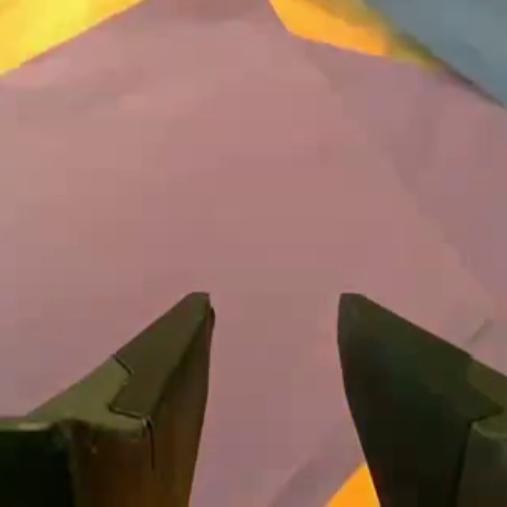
**Question:** fingers to the purple paper at (165, 168) how far
In millimetres, please.
**Answer:** 135

